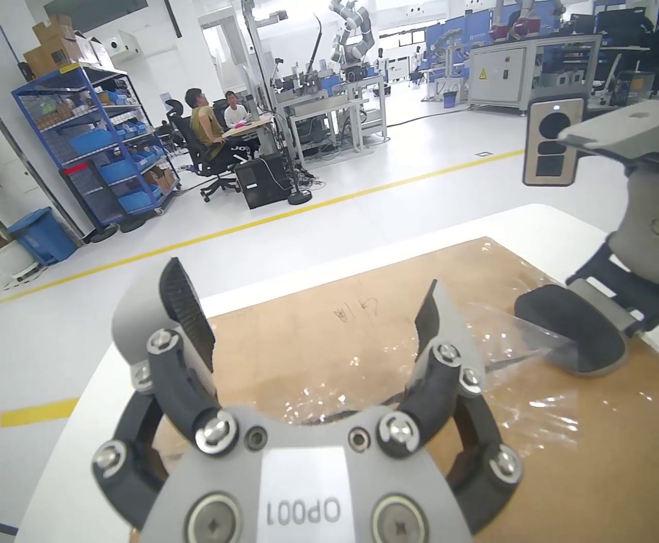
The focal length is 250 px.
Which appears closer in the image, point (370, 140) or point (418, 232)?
point (418, 232)

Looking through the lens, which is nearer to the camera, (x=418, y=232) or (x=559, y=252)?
(x=559, y=252)

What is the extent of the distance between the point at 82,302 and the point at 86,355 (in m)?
0.74

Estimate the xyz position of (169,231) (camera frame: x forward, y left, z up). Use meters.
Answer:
(2.648, 1.572, 0.392)

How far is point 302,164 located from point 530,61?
306.1 centimetres

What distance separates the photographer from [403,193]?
2126mm

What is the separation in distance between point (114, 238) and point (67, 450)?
333.9cm

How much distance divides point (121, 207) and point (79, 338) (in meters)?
1.90

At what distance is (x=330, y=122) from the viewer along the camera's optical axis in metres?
3.54

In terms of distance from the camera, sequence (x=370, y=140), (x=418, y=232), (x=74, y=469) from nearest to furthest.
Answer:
(x=74, y=469), (x=418, y=232), (x=370, y=140)

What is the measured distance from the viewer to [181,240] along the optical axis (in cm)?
240.5

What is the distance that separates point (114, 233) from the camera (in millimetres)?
2996

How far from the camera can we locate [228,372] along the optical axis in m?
0.19

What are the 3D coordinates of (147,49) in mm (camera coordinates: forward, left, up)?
(4472, 3285, 4326)

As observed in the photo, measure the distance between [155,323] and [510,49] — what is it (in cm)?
468.3

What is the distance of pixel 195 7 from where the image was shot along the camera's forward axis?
14.149ft

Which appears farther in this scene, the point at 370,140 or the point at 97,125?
the point at 370,140

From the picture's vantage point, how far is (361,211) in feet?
6.72

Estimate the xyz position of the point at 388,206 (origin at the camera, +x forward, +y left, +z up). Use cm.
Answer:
(200.1, -62.0, 50.0)

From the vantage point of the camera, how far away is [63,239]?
261.8 centimetres

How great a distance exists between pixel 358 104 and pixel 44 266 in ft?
13.87

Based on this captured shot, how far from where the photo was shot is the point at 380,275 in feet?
0.75

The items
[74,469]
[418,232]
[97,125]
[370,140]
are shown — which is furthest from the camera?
[370,140]
